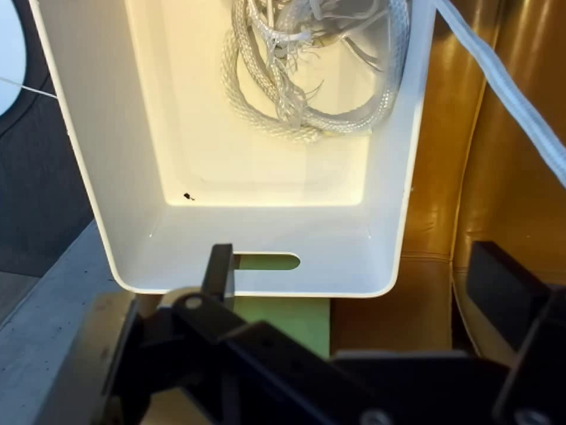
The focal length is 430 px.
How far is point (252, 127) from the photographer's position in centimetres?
50.4

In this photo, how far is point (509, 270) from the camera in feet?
0.449

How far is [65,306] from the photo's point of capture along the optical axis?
2.539 ft

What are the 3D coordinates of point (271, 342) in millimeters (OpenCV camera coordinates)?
(-2, 27, 91)

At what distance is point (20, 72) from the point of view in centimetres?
123.4

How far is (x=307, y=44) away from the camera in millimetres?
434

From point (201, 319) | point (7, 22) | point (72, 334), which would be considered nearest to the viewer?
point (201, 319)

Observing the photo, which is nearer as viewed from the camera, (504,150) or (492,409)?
(492,409)

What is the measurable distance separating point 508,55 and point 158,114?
0.383m

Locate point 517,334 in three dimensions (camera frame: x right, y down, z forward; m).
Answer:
(0.071, 0.037, 0.133)

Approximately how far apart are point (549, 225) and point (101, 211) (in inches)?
20.27

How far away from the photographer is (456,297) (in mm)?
533

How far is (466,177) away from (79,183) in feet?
4.124

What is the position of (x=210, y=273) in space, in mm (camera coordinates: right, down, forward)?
(-23, 19, 135)

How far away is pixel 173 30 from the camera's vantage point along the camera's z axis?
451mm

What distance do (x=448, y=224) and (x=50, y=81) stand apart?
118.5cm

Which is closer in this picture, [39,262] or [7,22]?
[7,22]

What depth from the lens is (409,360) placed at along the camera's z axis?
0.314ft

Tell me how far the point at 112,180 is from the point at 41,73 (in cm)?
102.1

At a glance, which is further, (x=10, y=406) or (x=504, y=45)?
(x=10, y=406)

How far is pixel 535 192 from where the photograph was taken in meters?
0.518

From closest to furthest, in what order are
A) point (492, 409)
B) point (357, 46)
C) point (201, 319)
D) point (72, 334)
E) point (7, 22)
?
point (492, 409) < point (201, 319) < point (357, 46) < point (72, 334) < point (7, 22)

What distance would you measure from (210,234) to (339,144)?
19.0cm
